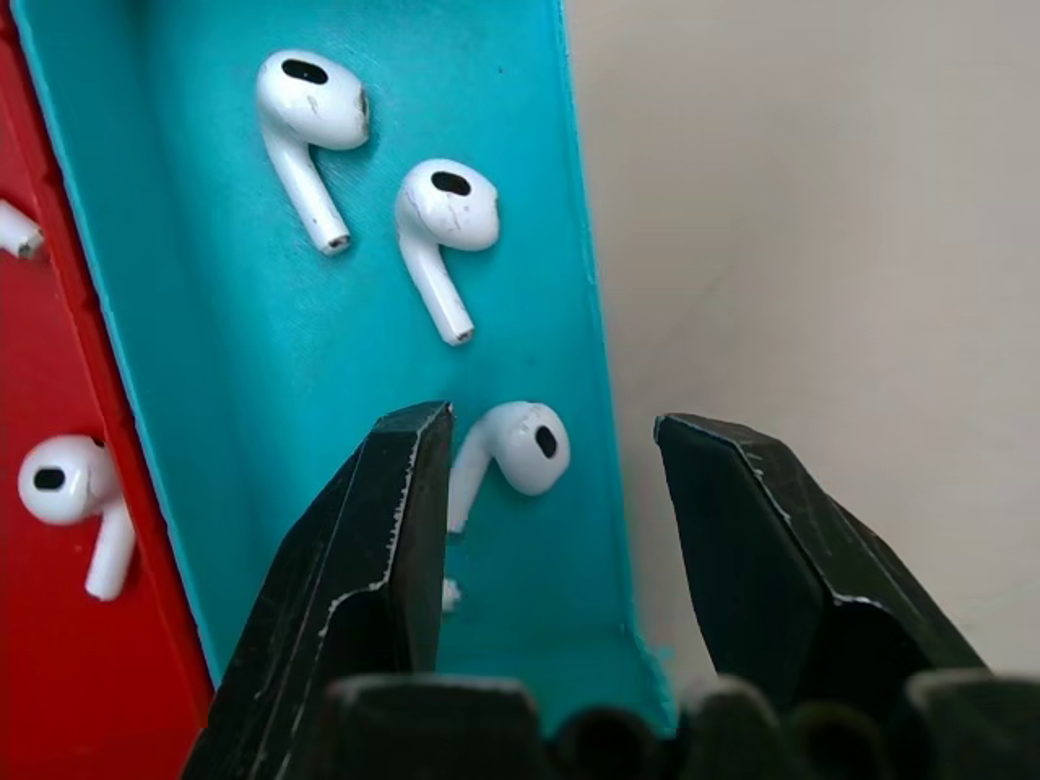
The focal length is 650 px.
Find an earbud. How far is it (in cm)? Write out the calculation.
Position in the image: (312, 101)
Edge pixels: (312, 54), (312, 241)
Apparent size = 241 - 54 = 187 px
Real size ~ 3.0 cm
Distance = focal length * real size / apparent size = 650 * 3.0 / 187 = 10.4 cm
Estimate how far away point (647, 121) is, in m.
0.120
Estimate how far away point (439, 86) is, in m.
0.114
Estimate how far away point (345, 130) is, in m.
0.108
